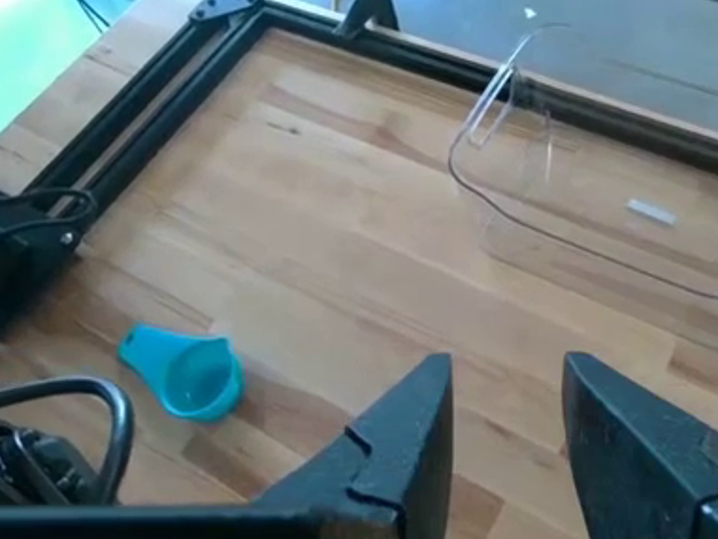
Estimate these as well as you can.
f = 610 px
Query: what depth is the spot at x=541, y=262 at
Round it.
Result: 0.48m
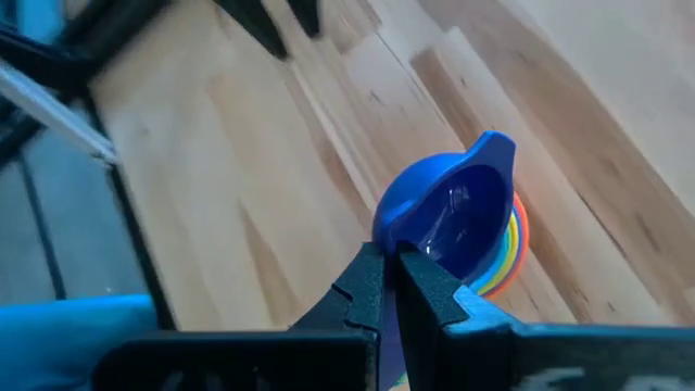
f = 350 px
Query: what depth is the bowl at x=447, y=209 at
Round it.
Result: 0.13m
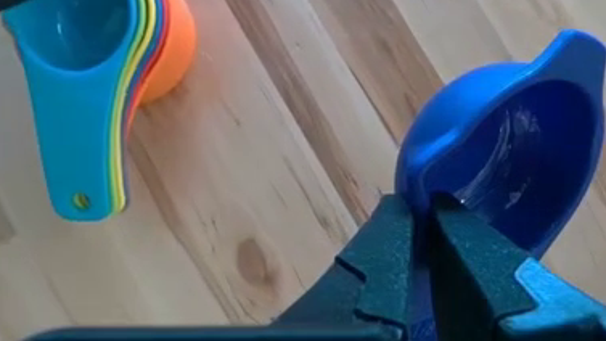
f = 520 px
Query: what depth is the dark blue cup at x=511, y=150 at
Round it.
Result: 0.13m
